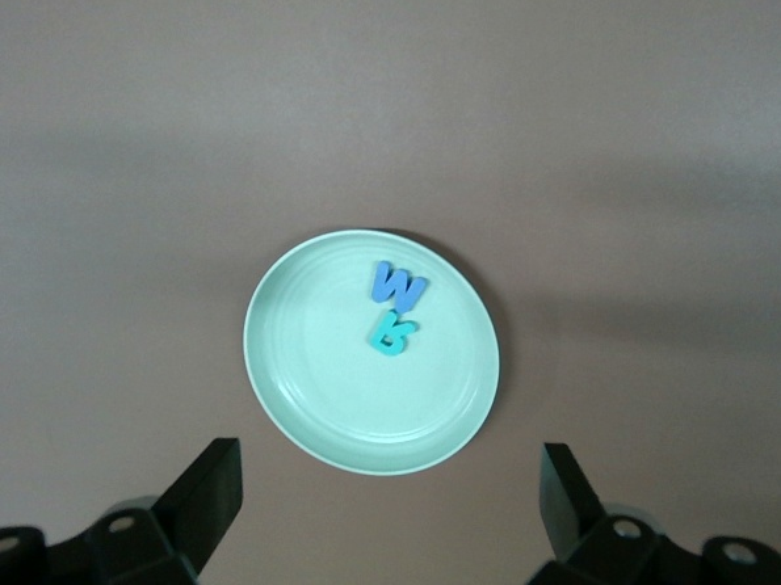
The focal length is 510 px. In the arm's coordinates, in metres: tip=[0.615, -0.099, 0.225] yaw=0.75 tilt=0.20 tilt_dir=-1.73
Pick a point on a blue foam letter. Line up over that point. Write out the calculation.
Blue foam letter: pixel (398, 289)
Going straight down, the gripper lands at: (458, 296)
Error right in the image ~ -0.045 m
Error up in the image ~ 0.005 m
Image right, in the arm's axes = (cos(yaw), sin(yaw)) = (cos(0.75), sin(0.75)) = (0.732, 0.682)
Image up, in the arm's axes = (-sin(yaw), cos(yaw)) = (-0.682, 0.732)
Move = error right * image right + error up * image up = -0.045 * (0.732, 0.682) + 0.005 * (-0.682, 0.732) = (-0.036, -0.027) m
Target = tip + move = (0.615, -0.099) + (-0.036, -0.027) = (0.579, -0.126) m
Distance to move = sqrt((-0.036)**2 + (-0.027)**2) = 0.045 m
Lined up before moving (within 0.02 m)? 0.045 >= 0.02, so no
